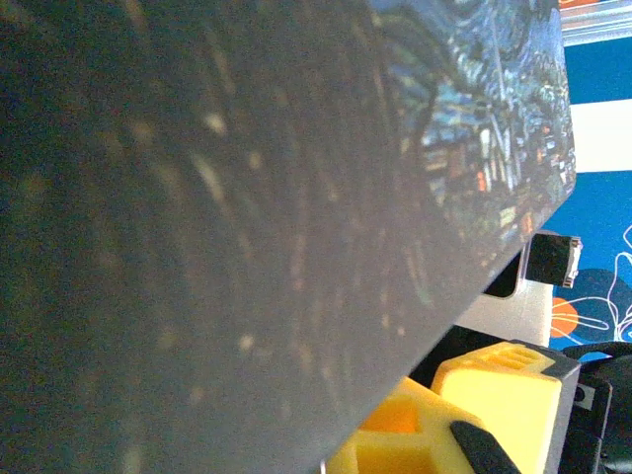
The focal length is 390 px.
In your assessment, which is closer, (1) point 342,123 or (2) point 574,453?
(1) point 342,123

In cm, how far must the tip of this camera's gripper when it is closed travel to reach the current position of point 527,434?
5.8

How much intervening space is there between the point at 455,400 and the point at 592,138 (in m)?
0.668

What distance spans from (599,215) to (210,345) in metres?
0.712

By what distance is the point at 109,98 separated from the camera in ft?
0.104

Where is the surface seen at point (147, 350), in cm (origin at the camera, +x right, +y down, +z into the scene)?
(-1.4, 1.0, 3.3)

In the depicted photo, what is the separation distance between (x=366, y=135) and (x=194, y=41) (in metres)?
0.023

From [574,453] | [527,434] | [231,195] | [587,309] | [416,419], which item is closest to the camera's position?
[231,195]

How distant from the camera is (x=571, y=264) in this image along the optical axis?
0.562 ft

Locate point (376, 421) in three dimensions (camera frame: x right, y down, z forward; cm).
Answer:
(1.1, 3.4, 7.1)

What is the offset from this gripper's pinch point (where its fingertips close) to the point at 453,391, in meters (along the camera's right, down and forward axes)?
(0.035, 0.007, 0.009)

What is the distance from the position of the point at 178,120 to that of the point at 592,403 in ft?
0.611

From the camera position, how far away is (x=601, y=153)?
598 millimetres

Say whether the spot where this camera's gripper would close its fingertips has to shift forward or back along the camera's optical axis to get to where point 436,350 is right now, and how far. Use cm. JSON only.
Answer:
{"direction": "forward", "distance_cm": 8.5}

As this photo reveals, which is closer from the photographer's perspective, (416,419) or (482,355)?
(416,419)

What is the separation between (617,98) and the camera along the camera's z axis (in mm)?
598

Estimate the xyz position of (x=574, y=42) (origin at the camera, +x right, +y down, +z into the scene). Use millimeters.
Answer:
(414, -309, 619)

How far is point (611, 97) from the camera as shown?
0.600 metres

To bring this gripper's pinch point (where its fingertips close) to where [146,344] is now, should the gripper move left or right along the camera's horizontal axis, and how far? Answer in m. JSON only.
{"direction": "left", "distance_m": 0.016}

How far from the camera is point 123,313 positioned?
0.105 ft

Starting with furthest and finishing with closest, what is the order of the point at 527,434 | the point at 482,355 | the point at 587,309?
the point at 587,309 → the point at 482,355 → the point at 527,434

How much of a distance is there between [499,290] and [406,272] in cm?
14.5

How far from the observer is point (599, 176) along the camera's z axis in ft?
1.955

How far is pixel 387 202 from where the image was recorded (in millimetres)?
52

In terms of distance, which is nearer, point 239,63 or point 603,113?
point 239,63

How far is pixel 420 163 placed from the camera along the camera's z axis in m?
0.057
